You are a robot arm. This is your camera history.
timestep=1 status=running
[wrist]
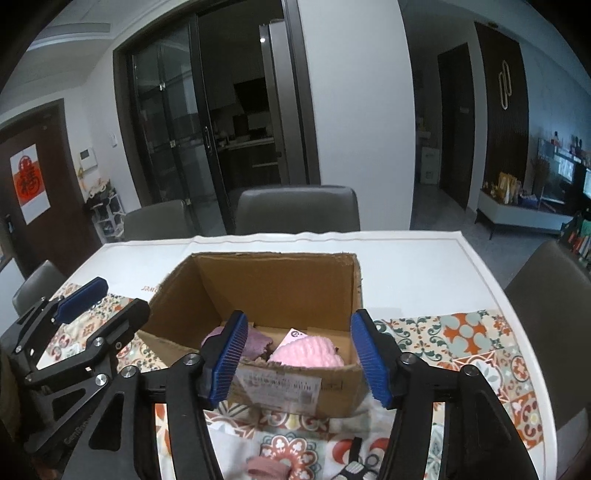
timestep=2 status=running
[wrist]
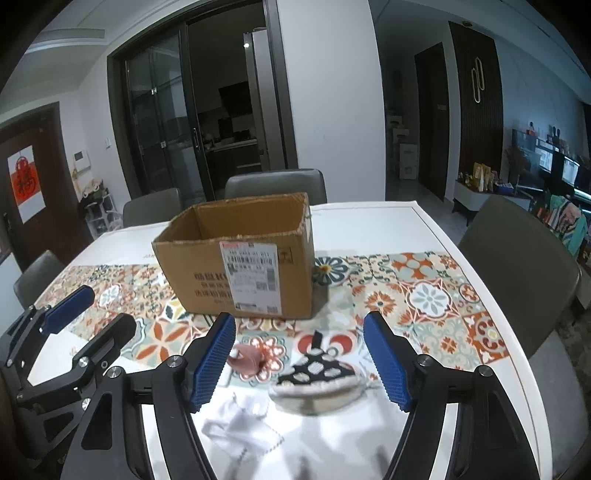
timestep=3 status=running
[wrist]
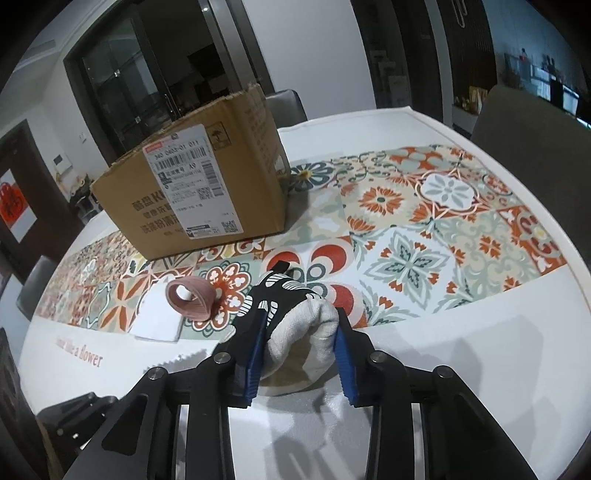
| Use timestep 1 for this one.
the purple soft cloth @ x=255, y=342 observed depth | 0.28 metres |
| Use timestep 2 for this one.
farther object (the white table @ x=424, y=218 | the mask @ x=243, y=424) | the white table |
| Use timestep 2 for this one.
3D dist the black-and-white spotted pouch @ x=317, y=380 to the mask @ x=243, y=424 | 0.11 metres |
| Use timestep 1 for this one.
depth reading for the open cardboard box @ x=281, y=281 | 0.29 metres |
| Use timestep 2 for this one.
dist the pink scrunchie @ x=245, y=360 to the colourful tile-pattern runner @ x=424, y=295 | 0.31 metres |
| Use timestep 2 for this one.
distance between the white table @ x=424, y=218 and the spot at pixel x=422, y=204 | 2.23 metres |
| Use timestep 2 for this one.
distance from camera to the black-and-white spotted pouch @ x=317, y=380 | 0.21 metres |
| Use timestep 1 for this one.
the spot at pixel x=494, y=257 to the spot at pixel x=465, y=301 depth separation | 1.10 metres |
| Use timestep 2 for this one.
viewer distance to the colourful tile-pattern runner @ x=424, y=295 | 0.35 metres |
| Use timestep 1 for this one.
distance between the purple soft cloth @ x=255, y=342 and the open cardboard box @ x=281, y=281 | 0.09 metres |
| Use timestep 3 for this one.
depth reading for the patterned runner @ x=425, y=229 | 0.20 metres |
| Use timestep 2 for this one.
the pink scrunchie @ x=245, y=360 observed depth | 0.29 metres |
